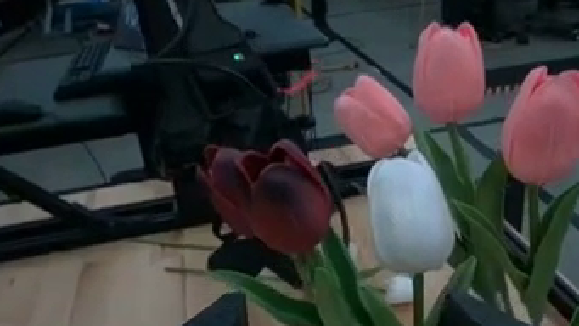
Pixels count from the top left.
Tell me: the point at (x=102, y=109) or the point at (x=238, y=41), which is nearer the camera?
the point at (x=238, y=41)
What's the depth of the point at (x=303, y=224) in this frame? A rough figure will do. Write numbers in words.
twenty-one centimetres
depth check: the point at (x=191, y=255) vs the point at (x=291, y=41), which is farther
the point at (x=291, y=41)
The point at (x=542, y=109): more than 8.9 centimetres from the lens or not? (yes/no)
yes
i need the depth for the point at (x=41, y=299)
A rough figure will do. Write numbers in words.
sixty-seven centimetres
